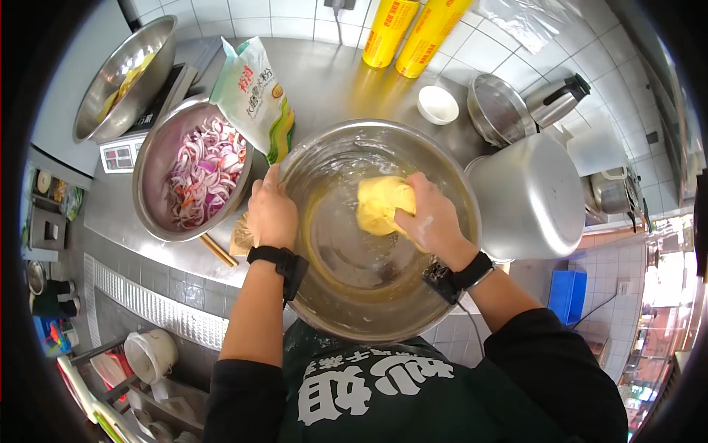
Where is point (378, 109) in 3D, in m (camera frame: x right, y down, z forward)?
(0.040, -0.414, 0.733)

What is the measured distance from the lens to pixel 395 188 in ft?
1.14

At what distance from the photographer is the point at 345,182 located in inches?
20.13

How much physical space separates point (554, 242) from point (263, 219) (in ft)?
1.75

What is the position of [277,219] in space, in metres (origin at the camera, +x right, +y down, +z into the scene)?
(-0.121, -0.008, 0.291)

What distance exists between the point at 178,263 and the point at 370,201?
48.3cm

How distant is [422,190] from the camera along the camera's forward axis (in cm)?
31.6

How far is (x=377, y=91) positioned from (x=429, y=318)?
27.50 inches

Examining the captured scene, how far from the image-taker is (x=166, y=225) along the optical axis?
1.166 feet

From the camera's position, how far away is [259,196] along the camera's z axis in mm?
302

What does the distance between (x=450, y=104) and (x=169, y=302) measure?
1.81 metres

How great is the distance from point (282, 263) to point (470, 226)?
36.5 centimetres

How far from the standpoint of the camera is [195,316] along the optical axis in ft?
3.41

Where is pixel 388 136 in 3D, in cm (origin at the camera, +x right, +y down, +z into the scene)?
(4.5, -18.4, 44.1)

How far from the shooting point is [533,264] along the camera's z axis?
4.927 ft

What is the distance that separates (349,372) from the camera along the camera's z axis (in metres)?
0.22

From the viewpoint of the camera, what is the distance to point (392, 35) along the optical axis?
0.44 metres

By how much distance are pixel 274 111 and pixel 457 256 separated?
40.7 centimetres
